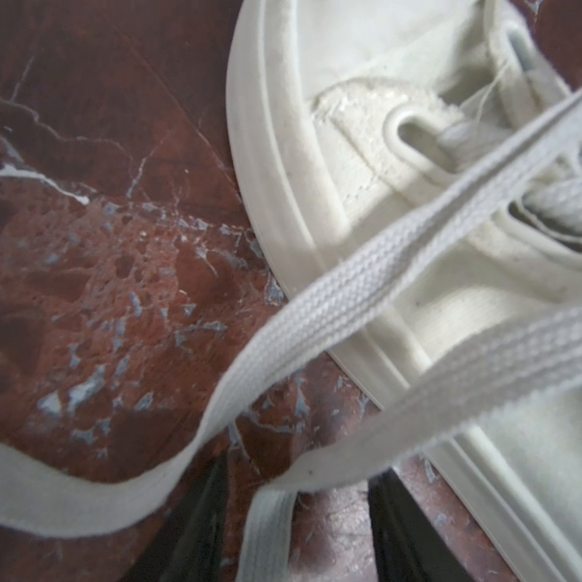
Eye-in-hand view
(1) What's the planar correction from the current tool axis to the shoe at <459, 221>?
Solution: 3.5 centimeters right; 6.9 centimeters up
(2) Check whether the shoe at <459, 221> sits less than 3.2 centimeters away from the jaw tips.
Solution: no
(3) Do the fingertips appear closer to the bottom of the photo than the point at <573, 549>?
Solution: no
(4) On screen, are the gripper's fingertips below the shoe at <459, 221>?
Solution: yes
